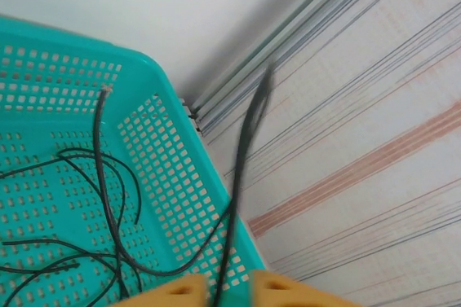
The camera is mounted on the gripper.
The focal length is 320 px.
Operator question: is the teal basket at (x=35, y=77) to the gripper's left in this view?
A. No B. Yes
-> B
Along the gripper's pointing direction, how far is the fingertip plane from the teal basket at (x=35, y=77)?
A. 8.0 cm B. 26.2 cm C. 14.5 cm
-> B
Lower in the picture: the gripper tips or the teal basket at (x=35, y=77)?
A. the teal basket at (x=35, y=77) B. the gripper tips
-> B
